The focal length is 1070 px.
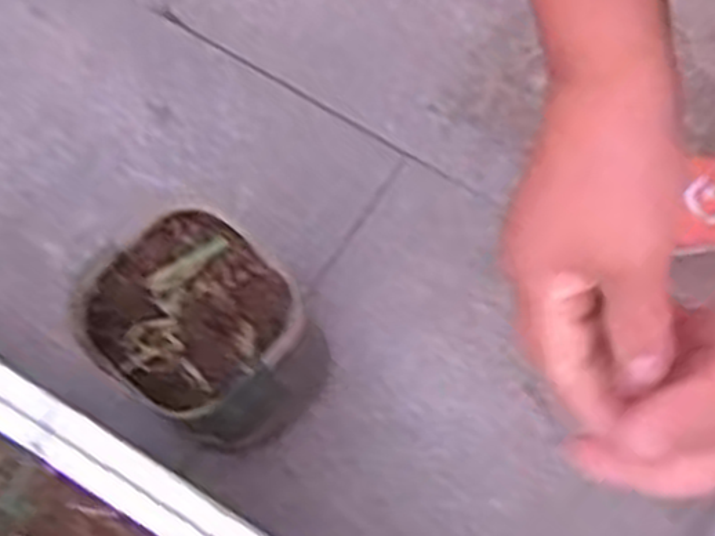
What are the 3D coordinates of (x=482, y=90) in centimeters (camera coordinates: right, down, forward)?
(12.6, -17.6, 107.0)

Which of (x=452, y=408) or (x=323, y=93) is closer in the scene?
(x=452, y=408)

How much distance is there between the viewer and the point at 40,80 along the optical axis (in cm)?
115.8

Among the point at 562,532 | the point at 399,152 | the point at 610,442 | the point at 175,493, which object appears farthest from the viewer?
the point at 399,152

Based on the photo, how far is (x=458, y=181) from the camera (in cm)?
103.9

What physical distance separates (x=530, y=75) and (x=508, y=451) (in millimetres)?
379

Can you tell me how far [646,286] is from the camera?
37.6 centimetres

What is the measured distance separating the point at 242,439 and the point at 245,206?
237 mm

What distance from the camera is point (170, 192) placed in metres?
1.08

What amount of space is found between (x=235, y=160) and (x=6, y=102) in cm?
26.2

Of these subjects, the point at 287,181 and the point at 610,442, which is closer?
the point at 610,442

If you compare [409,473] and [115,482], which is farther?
[409,473]

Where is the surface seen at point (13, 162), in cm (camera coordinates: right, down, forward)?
(-34.2, -10.4, 112.2)

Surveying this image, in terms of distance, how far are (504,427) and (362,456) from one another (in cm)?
13.0

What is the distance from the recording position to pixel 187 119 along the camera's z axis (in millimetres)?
1108

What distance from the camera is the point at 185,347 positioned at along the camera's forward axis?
844 mm

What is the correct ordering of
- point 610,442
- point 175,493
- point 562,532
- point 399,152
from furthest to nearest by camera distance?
point 399,152
point 562,532
point 175,493
point 610,442

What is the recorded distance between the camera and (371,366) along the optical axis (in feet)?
3.20

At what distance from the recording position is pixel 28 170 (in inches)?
43.77

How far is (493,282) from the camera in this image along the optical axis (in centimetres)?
99.3

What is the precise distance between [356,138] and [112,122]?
246mm

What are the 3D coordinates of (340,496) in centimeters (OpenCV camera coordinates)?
(-1.4, 20.0, 93.2)

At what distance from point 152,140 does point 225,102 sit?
82mm
